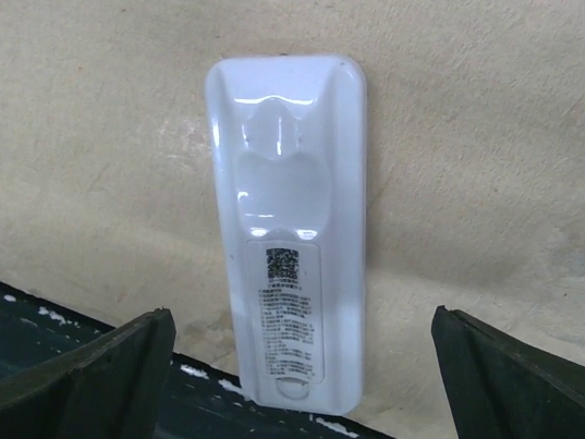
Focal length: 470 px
* **pixel x=247, y=175 camera depth:** 15 centimeters
* **pixel x=147, y=216 camera depth:** 19 centimeters
* **pixel x=377, y=302 camera depth:** 18 centimeters
* **pixel x=415, y=392 camera depth:** 19 centimeters
* **pixel x=81, y=37 camera depth:** 17 centimeters
* **pixel x=351, y=153 camera depth:** 14 centimeters
* **range to pixel x=366, y=433:** 20 centimeters
